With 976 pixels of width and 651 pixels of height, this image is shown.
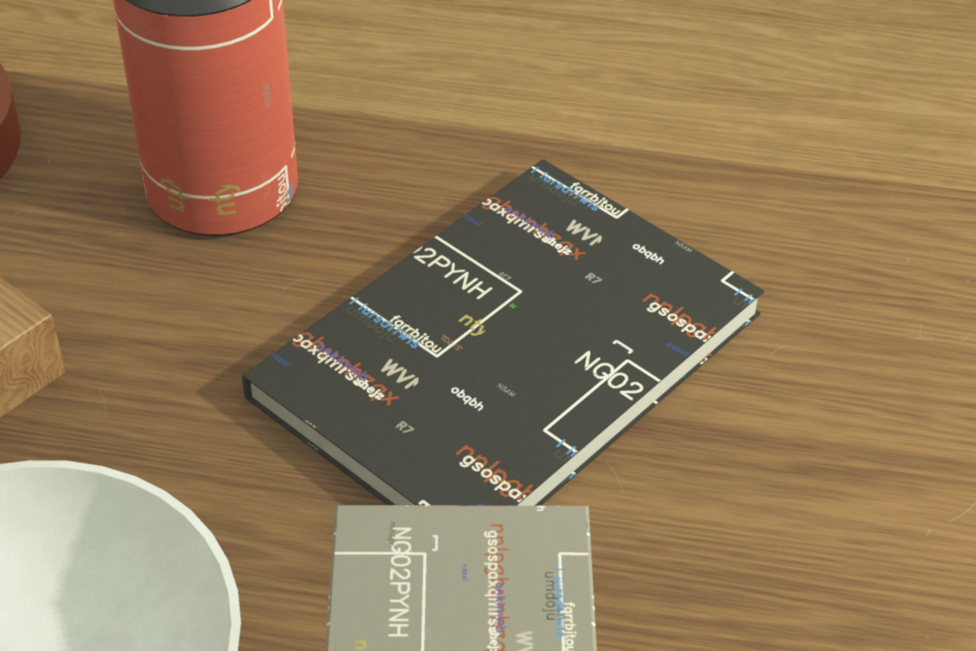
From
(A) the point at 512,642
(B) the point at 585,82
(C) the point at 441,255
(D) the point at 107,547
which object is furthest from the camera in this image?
(B) the point at 585,82

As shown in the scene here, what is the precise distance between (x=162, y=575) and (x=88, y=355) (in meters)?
0.132

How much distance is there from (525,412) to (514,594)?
0.790 ft

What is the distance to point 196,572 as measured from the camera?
607 mm

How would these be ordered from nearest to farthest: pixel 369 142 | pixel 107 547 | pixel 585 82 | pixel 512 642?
pixel 512 642 → pixel 107 547 → pixel 369 142 → pixel 585 82

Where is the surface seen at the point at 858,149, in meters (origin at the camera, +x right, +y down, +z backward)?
(0.441, -0.210, -2.137)

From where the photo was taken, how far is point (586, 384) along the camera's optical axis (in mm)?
691

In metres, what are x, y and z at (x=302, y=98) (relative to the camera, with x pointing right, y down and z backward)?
(-0.226, -0.276, -2.191)

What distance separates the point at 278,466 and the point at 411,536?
23.2cm

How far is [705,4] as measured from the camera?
2.336m

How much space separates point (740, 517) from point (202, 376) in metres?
0.217

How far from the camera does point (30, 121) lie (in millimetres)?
819

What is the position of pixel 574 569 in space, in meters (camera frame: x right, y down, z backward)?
(0.022, 0.061, -0.447)

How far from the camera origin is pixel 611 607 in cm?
63.5

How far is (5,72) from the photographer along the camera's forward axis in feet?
2.641

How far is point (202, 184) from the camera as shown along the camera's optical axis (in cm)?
74.0

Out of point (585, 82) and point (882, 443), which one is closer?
point (882, 443)

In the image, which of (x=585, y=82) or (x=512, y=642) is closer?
(x=512, y=642)

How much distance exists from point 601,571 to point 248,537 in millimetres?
129

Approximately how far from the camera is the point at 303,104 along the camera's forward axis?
2.184m

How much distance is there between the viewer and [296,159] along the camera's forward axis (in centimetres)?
77.9

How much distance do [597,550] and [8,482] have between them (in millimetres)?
210
